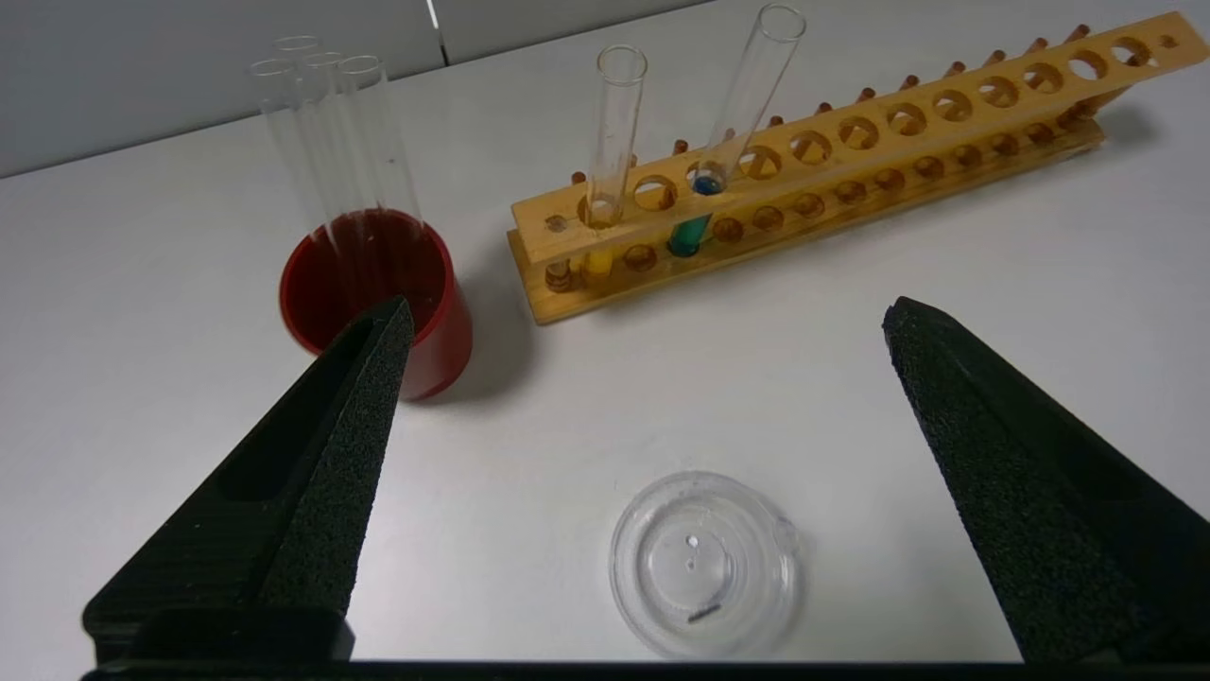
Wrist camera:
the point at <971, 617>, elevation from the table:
0 cm.
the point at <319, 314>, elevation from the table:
7 cm.
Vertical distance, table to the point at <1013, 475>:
27 cm.
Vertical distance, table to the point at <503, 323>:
0 cm.
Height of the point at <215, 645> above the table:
29 cm.
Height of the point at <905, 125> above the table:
7 cm.
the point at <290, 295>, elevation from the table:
9 cm.
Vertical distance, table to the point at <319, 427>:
27 cm.
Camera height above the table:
35 cm.
